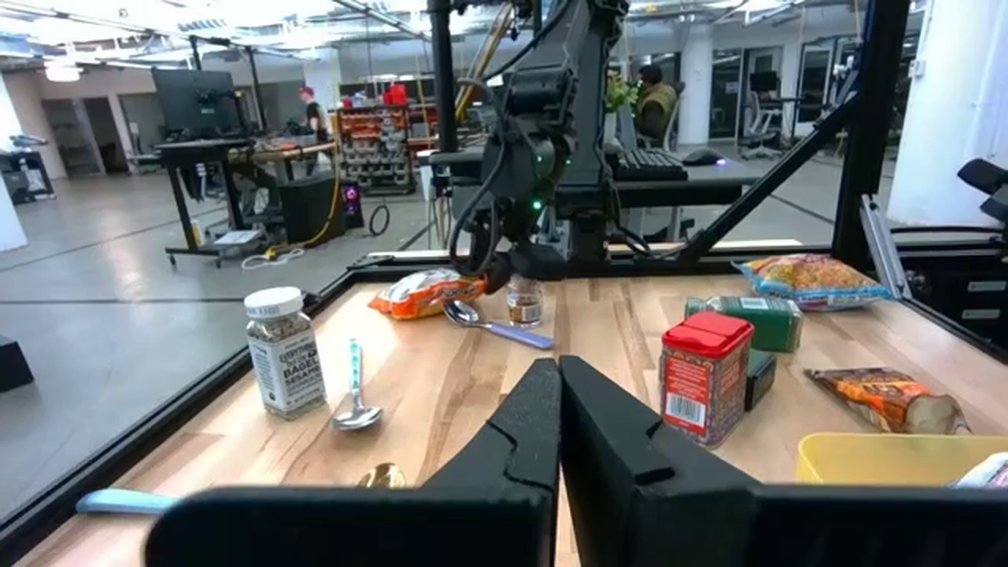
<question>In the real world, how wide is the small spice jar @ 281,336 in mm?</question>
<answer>54 mm</answer>
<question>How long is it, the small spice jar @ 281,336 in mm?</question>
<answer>115 mm</answer>
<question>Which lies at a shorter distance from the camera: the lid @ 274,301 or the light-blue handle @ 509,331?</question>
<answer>The lid</answer>
